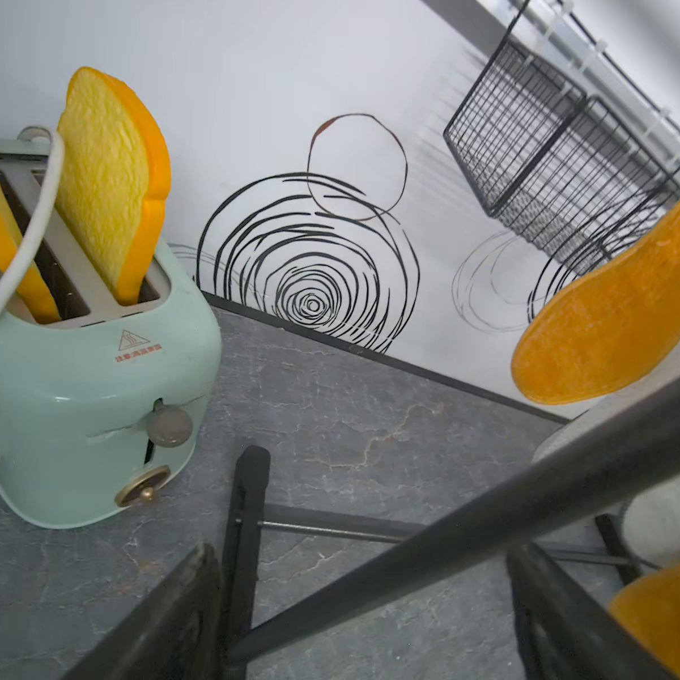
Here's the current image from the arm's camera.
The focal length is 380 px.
The axial distance from the jaws to the mint-green toaster located at (58, 352) is 11.2 cm.
The arm's lateral step to align the jaws with the mint-green toaster located at (58, 352) is 15.8 cm left.
